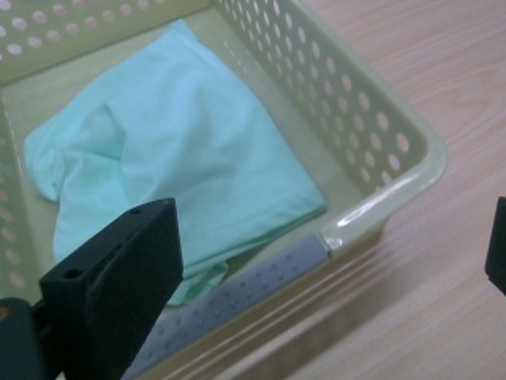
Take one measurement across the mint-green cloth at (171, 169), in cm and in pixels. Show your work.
Actual size ≈ 14.9 cm
Edge pixels: (54, 252), (261, 107)
Apparent size = √((261 - 54)² + (252 - 107)²) = 253 px
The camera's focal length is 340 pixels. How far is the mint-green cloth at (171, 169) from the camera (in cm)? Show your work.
Depth = focal length · actual size / apparent size = 340 · 14.9 / 253 = 20.0 cm
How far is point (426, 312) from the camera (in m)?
0.19
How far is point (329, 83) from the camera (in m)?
0.19
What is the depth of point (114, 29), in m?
0.29
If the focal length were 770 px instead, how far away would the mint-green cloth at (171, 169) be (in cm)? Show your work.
Depth = focal length · actual size / apparent size = 770 · 14.9 / 253 = 45.3 cm
